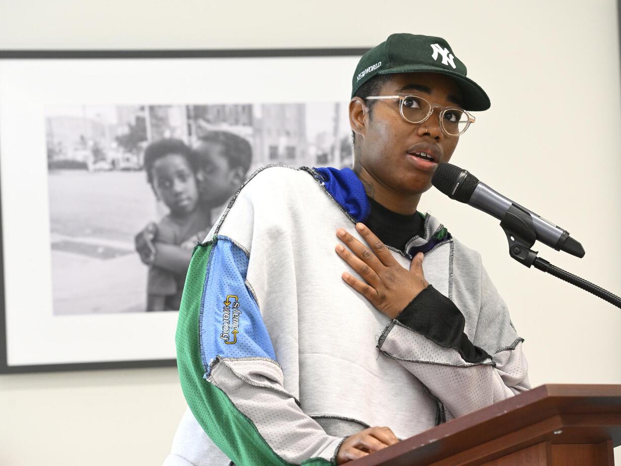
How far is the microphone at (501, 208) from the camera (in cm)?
361.7
